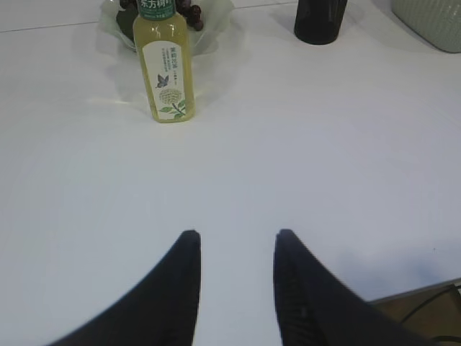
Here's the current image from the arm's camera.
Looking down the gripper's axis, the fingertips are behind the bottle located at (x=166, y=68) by 33.2 centimetres.
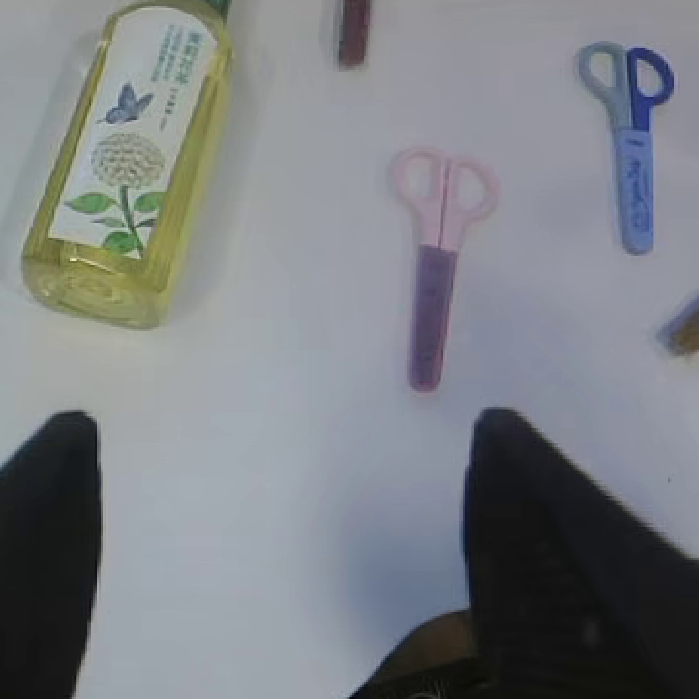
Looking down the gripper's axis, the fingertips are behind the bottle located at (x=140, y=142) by 27.0 centimetres.
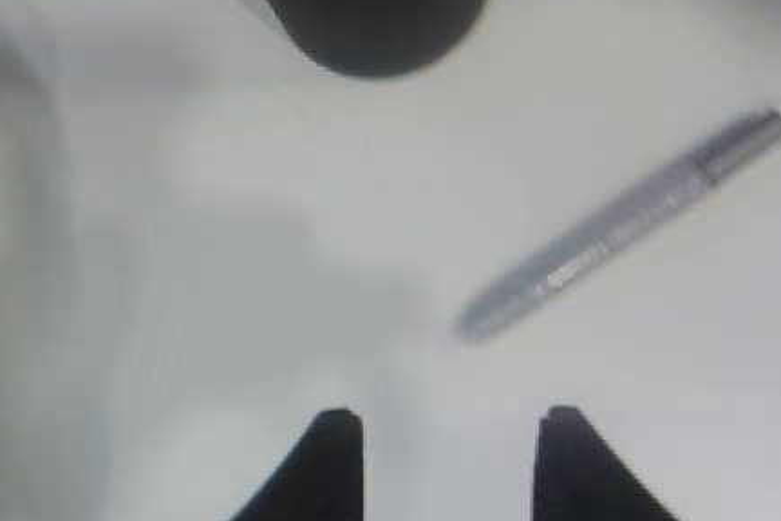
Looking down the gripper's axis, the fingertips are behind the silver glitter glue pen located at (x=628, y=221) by 18.2 centimetres.
